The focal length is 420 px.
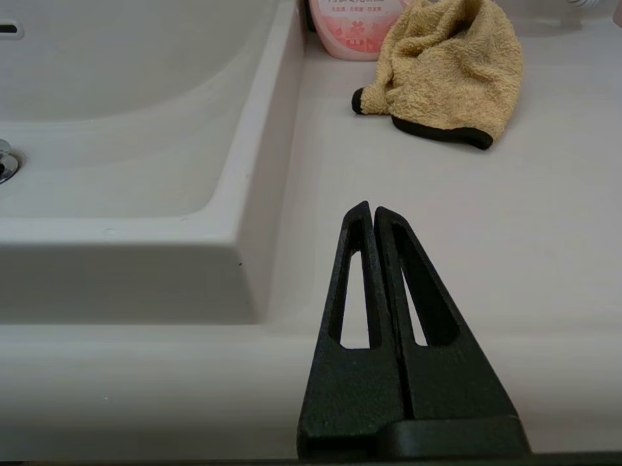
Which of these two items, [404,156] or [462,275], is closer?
[462,275]

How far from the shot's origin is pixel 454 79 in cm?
32.0

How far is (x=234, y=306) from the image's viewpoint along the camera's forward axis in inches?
7.74

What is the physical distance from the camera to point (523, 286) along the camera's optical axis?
213 millimetres

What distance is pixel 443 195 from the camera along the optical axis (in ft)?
0.871

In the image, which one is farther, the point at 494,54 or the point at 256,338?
the point at 494,54

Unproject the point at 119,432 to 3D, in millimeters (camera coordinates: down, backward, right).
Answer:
(86, -185, -82)

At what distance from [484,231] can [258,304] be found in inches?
5.50

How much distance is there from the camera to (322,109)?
347 millimetres

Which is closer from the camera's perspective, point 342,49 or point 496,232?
point 496,232

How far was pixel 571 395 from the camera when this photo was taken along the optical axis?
170 mm

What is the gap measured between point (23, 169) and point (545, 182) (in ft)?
1.481

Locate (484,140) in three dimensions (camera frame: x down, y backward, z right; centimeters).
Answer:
(-6.7, -29.2, 12.5)

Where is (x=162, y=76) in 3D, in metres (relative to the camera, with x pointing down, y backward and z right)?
(-0.157, -0.432, -0.148)

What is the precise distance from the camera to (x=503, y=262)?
225 millimetres

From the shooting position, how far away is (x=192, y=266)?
18.0cm

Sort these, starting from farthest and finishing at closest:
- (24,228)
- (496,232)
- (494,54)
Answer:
(494,54) > (496,232) > (24,228)

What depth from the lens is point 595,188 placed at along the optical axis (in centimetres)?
26.2

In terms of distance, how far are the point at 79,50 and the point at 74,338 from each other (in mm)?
343

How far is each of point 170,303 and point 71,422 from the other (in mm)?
63

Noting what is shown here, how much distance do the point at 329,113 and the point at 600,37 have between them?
0.333 meters

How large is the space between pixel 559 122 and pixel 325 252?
23.0cm

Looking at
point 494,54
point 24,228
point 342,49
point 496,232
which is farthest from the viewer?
point 342,49
